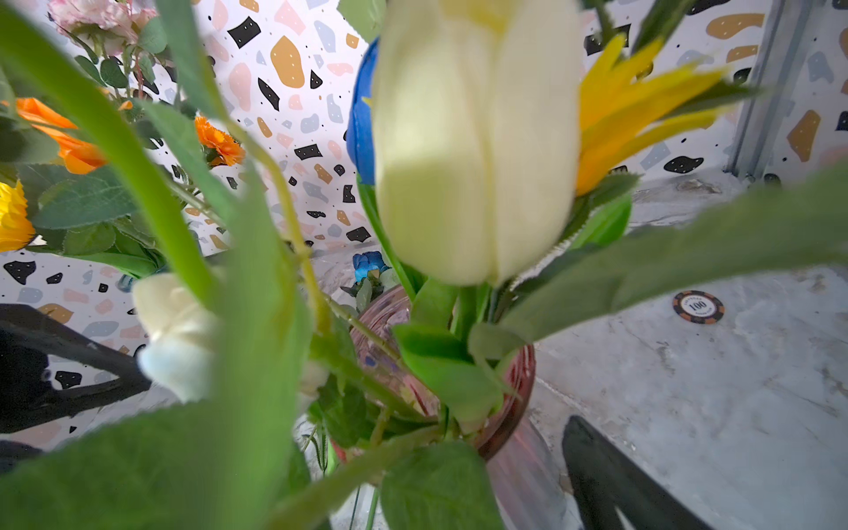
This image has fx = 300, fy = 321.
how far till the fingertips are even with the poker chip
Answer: The forward offset of the poker chip from the gripper's fingertips along the gripper's pointing direction is 7.8 in.
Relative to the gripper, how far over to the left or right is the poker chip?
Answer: The lateral move that lines the hand up with the poker chip is 11.4 in to the right.
